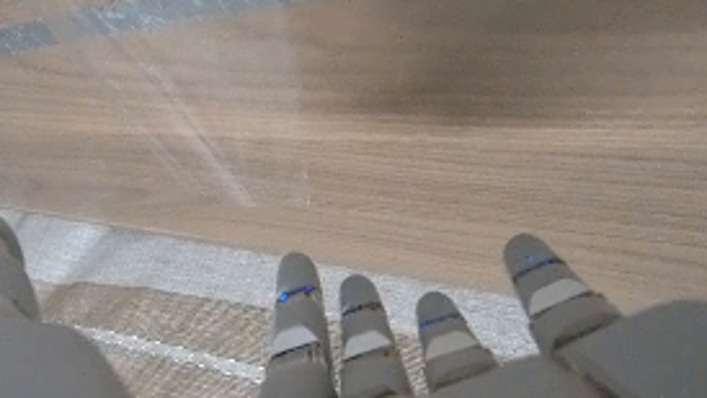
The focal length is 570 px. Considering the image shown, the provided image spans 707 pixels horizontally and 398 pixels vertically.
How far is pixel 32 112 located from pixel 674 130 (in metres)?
0.395

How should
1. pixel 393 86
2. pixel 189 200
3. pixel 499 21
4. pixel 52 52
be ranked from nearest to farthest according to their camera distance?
pixel 499 21 → pixel 393 86 → pixel 52 52 → pixel 189 200

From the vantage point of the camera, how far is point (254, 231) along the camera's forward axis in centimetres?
45.4

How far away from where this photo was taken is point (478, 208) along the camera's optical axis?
0.322 m

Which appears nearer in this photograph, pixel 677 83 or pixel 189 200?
pixel 677 83

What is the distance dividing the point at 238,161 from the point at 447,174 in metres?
0.133

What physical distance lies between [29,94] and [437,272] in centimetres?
30.6

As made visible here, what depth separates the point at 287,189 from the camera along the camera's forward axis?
1.233ft

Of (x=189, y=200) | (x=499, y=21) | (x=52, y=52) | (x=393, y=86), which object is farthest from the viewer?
(x=189, y=200)

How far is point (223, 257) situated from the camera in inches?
19.59

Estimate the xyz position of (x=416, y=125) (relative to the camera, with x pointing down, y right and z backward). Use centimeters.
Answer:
(-3.0, 2.6, -28.2)

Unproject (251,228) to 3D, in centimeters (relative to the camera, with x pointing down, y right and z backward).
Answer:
(2.3, -8.4, -45.1)

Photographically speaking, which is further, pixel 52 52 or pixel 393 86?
pixel 52 52

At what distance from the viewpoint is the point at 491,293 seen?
15.66 inches

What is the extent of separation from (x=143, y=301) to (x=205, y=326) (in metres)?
0.084

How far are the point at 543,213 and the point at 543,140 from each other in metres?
0.055

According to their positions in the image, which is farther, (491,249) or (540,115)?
(491,249)

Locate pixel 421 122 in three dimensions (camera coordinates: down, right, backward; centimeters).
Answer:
(-3.0, 2.8, -28.0)

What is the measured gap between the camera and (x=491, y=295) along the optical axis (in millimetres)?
397

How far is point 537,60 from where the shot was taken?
0.230m

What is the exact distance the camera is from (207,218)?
0.464 metres

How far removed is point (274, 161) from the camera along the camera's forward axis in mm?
349

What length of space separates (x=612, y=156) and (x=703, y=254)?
0.074 metres
